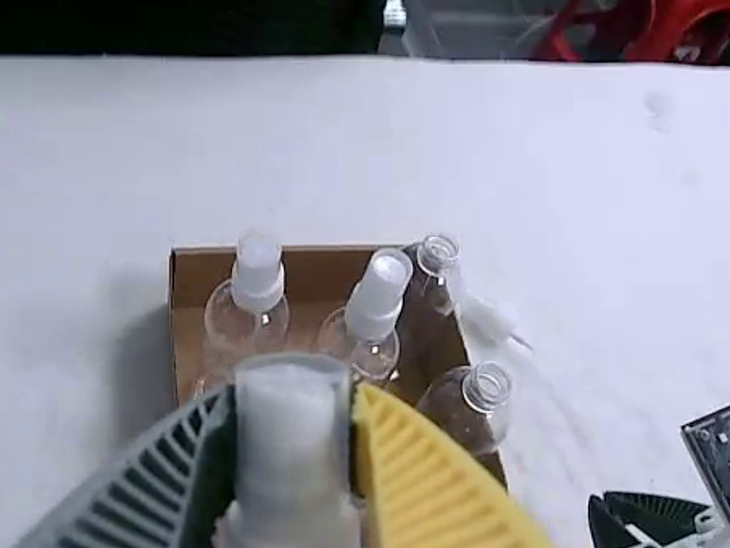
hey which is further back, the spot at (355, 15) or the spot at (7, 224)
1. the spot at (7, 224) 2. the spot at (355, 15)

2

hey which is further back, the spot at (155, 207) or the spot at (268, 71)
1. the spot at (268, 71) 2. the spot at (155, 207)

1

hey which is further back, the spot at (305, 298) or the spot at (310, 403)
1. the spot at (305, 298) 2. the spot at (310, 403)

1

